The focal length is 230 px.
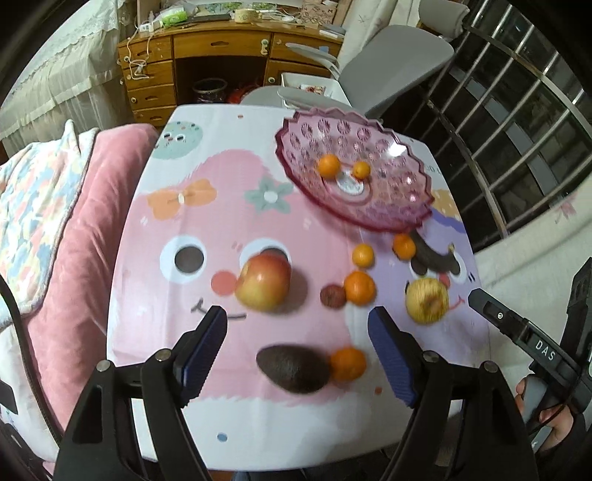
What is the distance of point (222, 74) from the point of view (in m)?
1.152

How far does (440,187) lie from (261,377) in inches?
21.53

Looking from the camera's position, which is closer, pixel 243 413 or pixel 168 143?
pixel 243 413

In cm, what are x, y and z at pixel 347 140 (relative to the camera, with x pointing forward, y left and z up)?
(40.2, -10.4, 21.6)

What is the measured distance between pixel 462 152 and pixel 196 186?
719 millimetres

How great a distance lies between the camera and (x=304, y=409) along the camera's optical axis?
233 millimetres

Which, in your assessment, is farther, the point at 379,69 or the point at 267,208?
the point at 379,69

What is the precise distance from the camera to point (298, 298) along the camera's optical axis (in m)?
0.289

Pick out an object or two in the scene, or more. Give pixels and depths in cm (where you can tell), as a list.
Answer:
- red apple (263, 282): 22.6 cm
- pink glass dish (355, 174)
- cartoon tablecloth (229, 207): 32.2 cm
- dark avocado (293, 368): 20.9 cm

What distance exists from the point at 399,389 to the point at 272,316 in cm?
21.6

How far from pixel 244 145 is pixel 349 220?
0.247 meters

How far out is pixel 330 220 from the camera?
1.138ft

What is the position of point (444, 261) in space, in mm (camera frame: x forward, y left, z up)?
(333, -258, -17)

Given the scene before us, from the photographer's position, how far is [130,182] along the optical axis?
1.628 feet

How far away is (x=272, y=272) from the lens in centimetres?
23.0

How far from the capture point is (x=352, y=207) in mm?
361

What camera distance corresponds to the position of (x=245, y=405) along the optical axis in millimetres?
223

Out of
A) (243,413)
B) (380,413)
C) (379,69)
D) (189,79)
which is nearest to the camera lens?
(243,413)
